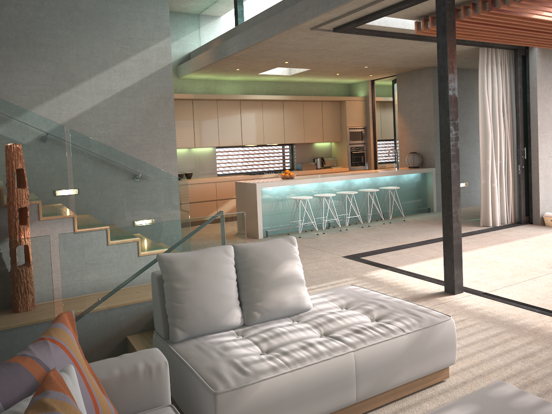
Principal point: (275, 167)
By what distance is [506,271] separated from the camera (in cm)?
525

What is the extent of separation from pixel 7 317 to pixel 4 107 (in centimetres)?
259

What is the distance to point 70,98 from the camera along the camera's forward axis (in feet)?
20.5

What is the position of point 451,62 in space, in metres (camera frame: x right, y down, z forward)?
(1.63, -0.97, 4.43)

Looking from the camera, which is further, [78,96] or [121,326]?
[78,96]

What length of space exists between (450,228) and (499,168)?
13.4 feet

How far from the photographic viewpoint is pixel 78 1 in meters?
6.28

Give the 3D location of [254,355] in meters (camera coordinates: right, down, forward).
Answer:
(-0.11, 0.98, 2.48)

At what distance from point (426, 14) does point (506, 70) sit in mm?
3169

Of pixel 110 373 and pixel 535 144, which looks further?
pixel 535 144

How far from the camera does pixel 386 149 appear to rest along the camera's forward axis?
41.9 feet

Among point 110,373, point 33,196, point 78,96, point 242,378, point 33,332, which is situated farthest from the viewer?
point 78,96

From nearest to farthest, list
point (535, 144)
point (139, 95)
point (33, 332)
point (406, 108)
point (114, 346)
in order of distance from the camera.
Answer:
point (33, 332) < point (114, 346) < point (139, 95) < point (535, 144) < point (406, 108)

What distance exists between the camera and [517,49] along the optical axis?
7.84m

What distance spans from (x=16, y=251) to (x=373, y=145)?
369 inches

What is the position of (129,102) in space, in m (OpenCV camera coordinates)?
(-2.04, -0.90, 6.63)

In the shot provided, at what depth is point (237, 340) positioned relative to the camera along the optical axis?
267cm

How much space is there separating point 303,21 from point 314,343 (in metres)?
4.14

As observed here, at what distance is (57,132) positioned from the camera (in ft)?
16.3

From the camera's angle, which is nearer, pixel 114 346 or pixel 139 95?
pixel 114 346

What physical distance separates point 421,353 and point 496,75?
20.9ft

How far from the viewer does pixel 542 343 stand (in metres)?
3.36

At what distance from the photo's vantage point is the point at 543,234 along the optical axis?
282 inches
